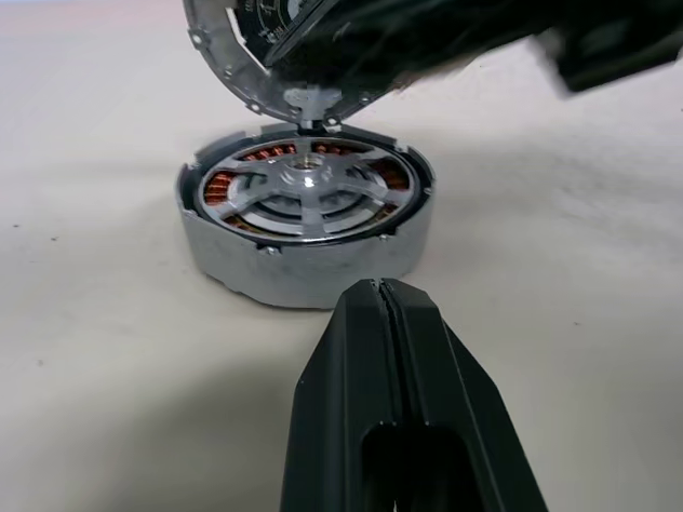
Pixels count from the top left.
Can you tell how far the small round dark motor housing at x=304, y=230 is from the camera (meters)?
0.142 m
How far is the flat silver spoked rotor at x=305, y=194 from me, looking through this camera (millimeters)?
158 mm
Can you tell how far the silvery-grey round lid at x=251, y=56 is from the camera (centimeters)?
17.3 cm
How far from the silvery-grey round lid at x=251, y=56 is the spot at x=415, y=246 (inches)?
4.0 in
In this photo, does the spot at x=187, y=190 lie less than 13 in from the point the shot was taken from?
yes
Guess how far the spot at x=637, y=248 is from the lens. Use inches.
6.7 in
